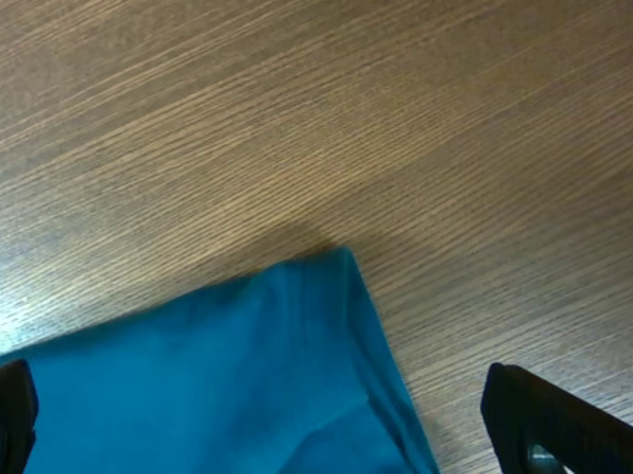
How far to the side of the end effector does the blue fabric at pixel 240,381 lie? left by 0.6 inches
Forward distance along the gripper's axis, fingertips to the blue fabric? 4.0 inches
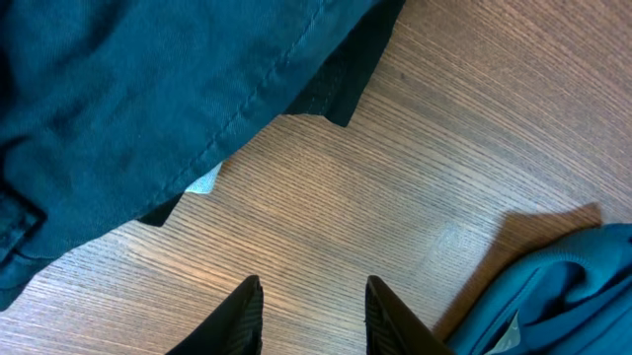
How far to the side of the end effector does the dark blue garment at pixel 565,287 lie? right by 6.5 inches
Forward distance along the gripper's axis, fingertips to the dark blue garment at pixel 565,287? 3.4 inches
